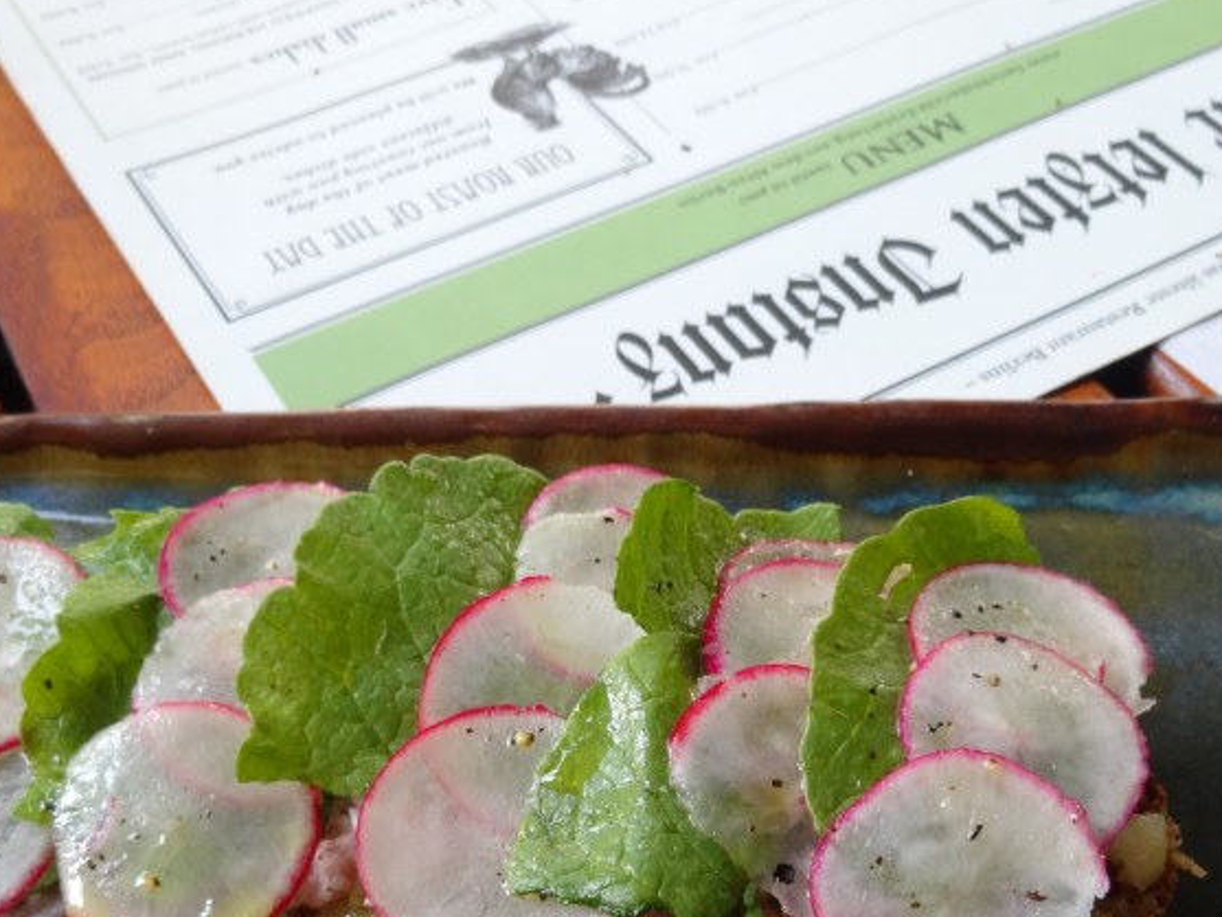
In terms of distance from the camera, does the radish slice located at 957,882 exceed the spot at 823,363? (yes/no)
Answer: no
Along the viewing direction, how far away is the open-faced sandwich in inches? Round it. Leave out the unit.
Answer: 10
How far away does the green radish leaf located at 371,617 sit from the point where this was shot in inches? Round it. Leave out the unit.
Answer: 11
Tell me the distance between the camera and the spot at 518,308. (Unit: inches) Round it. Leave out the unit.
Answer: 14
